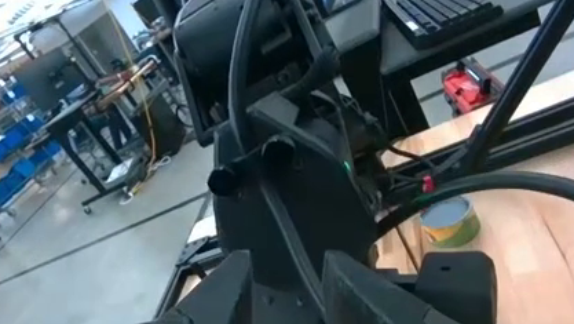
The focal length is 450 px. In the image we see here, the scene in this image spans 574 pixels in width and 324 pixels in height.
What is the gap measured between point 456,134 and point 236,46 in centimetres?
61.0

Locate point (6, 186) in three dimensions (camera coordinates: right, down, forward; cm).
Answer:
(-359.6, 31.0, 538.3)

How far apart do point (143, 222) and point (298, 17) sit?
147.37 inches

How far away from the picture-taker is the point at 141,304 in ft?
8.67

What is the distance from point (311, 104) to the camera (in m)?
0.23

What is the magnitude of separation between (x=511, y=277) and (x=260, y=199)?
0.39m

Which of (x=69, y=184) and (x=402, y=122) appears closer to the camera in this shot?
(x=402, y=122)

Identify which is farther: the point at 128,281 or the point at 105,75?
the point at 105,75

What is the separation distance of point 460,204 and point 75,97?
4.73 meters

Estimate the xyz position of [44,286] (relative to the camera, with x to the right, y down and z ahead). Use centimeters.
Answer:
(-213.4, 108.8, 368.0)

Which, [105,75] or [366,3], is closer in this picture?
[366,3]

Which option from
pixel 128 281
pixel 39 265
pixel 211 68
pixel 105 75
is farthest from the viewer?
pixel 105 75

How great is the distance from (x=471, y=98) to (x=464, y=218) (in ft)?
4.67

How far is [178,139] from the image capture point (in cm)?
507.0

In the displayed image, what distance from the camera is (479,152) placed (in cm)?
62.4

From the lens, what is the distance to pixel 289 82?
0.23 m

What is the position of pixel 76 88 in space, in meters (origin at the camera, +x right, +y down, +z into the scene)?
(-2.210, -0.767, 4.546)

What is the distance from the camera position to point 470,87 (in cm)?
188.9

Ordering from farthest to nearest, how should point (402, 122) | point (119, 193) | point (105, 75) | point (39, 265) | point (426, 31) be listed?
point (105, 75) → point (119, 193) → point (39, 265) → point (402, 122) → point (426, 31)

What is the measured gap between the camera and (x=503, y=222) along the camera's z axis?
54.0 centimetres

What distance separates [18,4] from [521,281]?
6.16 meters

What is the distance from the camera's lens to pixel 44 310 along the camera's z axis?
10.658 feet

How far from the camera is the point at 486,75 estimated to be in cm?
184.9
